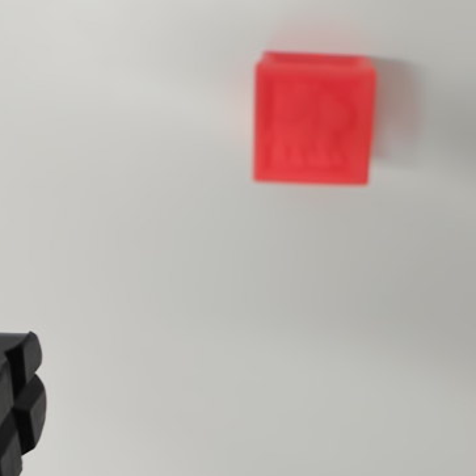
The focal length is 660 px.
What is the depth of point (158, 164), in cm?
36.0
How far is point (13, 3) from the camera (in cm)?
33.7
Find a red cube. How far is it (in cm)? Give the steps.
Location: (315, 99)
Edges: (256, 116), (372, 121)
Span in pixels = √((372 - 256)² + (121 - 116)²) = 116 px
Real span ≈ 5.3 cm
Distance from the camera = focal length · real span / span in pixels = 660 · 5.3 / 116 = 30.2 cm
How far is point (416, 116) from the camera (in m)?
0.352
